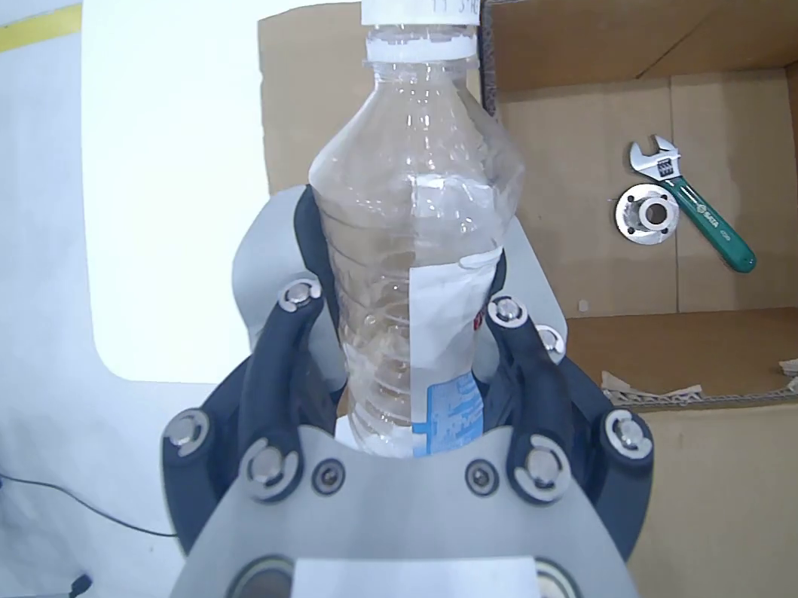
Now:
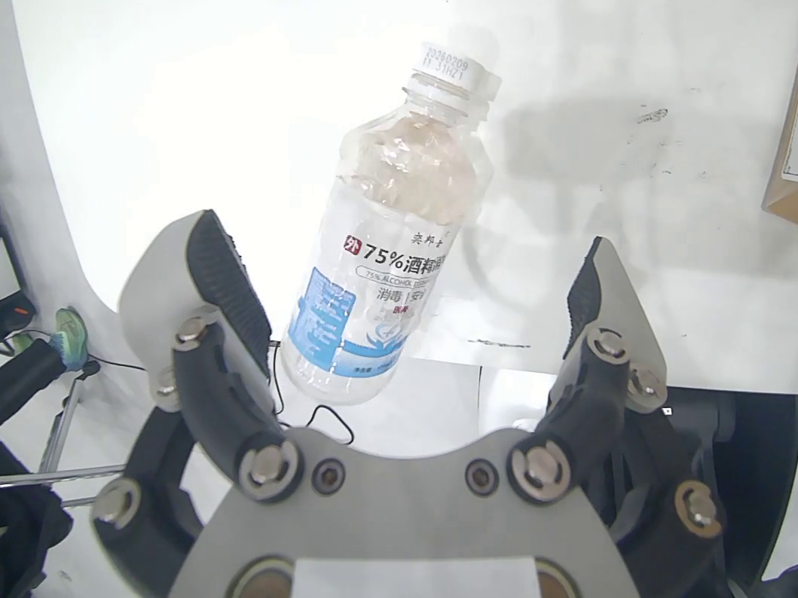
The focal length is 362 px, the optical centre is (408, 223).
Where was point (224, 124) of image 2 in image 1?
[235, 239]
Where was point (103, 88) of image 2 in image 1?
[150, 213]
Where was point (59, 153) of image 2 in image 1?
[100, 253]
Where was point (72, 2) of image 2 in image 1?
[137, 160]
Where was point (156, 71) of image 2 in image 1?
[193, 206]
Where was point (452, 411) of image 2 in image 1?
hidden
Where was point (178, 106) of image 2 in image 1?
[205, 227]
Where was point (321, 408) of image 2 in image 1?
hidden
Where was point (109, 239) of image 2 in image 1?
[128, 315]
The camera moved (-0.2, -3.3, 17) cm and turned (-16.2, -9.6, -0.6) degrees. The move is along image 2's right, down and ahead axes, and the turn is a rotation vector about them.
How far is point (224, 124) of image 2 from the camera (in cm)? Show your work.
Match in image 1: (235, 239)
Lens distortion: small
Without the rotation = (235, 239) rotated by (16.2, 9.6, 0.6) degrees = (302, 136)
Disparity in x = 302 − 224 = 78 px
Pixels from centre = 302 − 408 = -106 px
Depth = (focal length × move right − pixels from centre × move ahead) / disparity = (362 × (-0.2) − (-106) × 17) / 78 = (-72.4 − (-1802)) / 78 = 1729.6 / 78 = 22.2 cm
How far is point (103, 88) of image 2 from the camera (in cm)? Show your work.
Match in image 1: (150, 213)
Lens distortion: too large to triangulate
Depth ≈ 24.4 cm
